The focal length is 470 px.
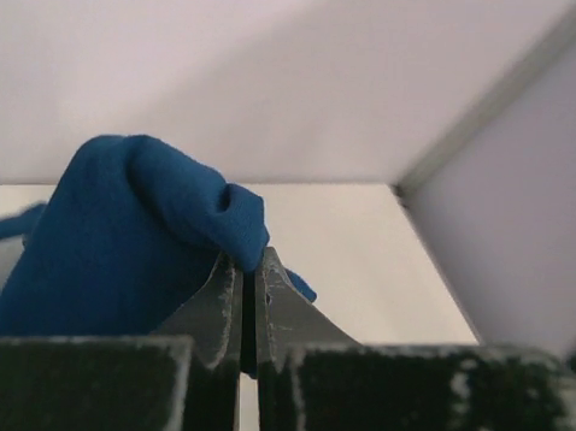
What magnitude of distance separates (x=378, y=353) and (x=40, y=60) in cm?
52.0

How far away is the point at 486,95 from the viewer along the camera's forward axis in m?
0.831

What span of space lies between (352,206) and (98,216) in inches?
31.50

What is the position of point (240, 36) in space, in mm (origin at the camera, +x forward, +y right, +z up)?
(519, -56, 207)

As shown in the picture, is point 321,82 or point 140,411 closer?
point 140,411

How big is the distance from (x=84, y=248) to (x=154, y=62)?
42.6cm

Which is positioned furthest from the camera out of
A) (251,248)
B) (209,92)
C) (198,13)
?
(209,92)

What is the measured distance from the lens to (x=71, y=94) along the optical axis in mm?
497

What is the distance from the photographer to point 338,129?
0.741 meters

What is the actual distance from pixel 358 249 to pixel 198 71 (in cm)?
44.9

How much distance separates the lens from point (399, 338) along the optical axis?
0.765 m

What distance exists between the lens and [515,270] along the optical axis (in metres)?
0.873

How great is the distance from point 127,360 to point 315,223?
0.796 m

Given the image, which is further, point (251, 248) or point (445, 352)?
point (251, 248)

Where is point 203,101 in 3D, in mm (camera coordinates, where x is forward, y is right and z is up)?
(581, -111, 147)

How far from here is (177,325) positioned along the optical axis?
3.25 inches

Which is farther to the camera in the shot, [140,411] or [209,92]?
[209,92]

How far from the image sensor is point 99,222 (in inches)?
5.11

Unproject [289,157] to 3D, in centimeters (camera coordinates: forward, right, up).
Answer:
(75.7, -0.1, 9.7)

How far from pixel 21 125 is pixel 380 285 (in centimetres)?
60.3

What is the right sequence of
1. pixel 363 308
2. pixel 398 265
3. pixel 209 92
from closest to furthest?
pixel 209 92 < pixel 363 308 < pixel 398 265

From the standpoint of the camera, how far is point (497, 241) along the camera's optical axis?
90.0 cm

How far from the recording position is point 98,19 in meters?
0.436
